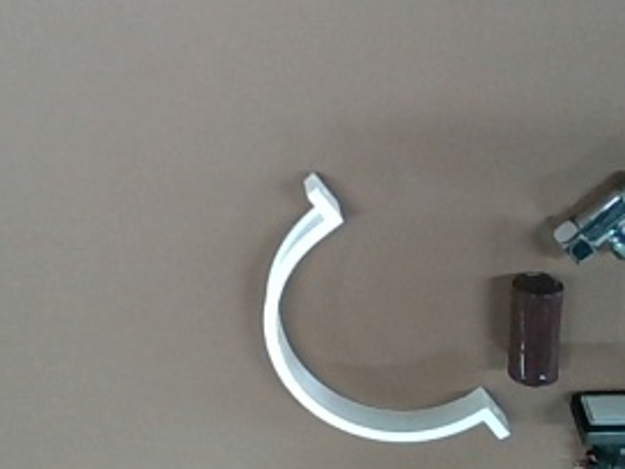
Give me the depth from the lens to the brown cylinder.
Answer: about 517 millimetres
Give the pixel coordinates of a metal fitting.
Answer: (603, 219)
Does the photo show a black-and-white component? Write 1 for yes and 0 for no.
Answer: 1
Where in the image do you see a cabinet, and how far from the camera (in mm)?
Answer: The camera can't see the cabinet from here.
